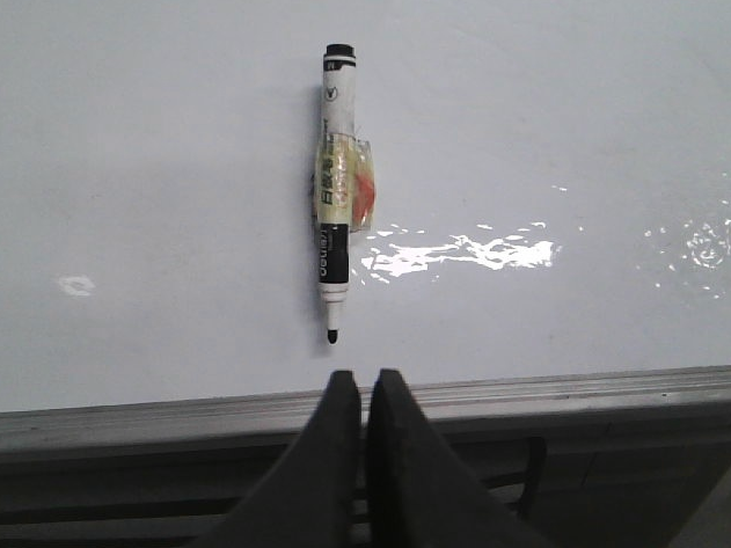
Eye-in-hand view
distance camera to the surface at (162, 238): 27.7 centimeters.
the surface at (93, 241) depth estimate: 27.5 centimeters.
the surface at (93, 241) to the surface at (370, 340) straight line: 14.2 centimeters.
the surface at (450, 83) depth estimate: 27.9 centimeters.
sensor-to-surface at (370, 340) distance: 28.9 centimeters.
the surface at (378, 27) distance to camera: 27.4 centimeters.
